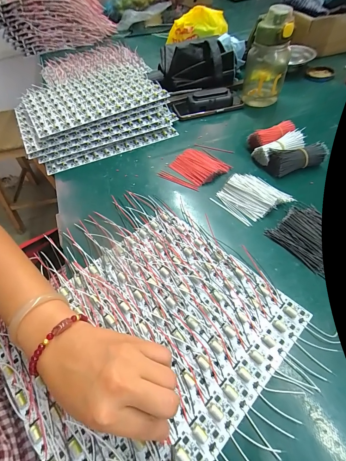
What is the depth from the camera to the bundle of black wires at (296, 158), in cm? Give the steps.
Edge pixels: (264, 167), (326, 156)
Actual span parallel to the image plane: about 11.1 cm
Span in pixels = sqrt((326 - 264)^2 + (167 - 156)^2) = 63 px
Focal length: about 240 px
Depth = focal length * actual span / span in pixels = 240 * 11.1 / 63 = 42.3 cm
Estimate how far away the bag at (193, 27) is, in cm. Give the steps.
Edge pixels: (167, 37), (228, 27)
Actual span parallel to the image plane: about 19.1 cm
Span in pixels = sqrt((228 - 167)^2 + (37 - 27)^2) = 62 px
Depth = focal length * actual span / span in pixels = 240 * 19.1 / 62 = 73.9 cm
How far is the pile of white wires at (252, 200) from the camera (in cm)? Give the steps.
Edge pixels: (210, 198), (294, 200)
Actual span parallel to the image plane: about 13.8 cm
Span in pixels = sqrt((294 - 210)^2 + (200 - 198)^2) = 84 px
Depth = focal length * actual span / span in pixels = 240 * 13.8 / 84 = 39.4 cm
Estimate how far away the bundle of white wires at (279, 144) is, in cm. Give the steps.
Edge pixels: (254, 160), (303, 135)
Actual span parallel to the image plane: about 10.1 cm
Span in pixels = sqrt((303 - 254)^2 + (160 - 135)^2) = 55 px
Depth = focal length * actual span / span in pixels = 240 * 10.1 / 55 = 44.1 cm
